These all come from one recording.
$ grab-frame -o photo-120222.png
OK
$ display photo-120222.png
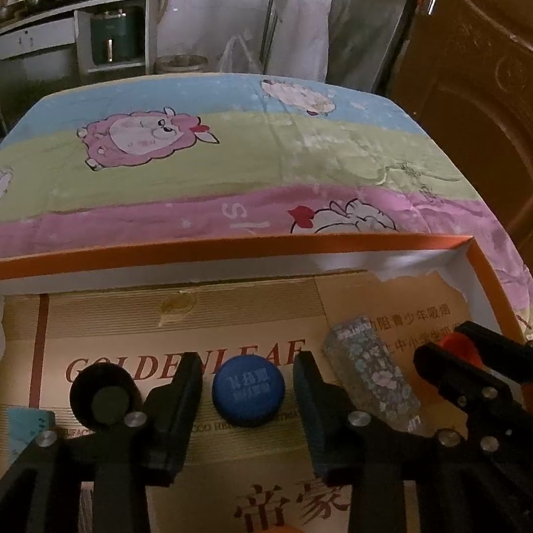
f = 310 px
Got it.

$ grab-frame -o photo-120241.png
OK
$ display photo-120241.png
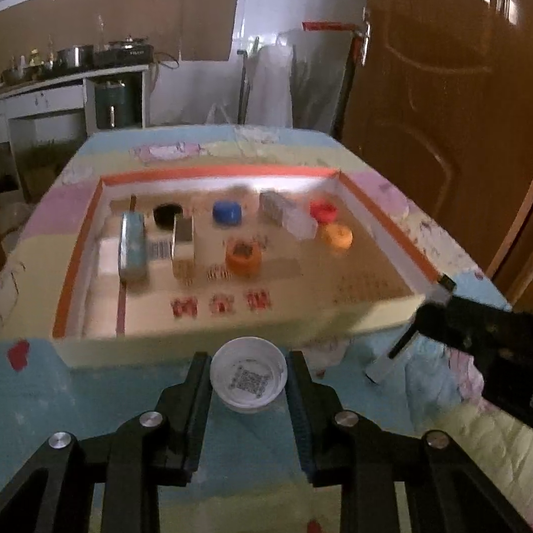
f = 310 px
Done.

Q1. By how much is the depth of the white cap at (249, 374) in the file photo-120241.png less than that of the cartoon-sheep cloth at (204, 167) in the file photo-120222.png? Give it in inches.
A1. 4.0 in

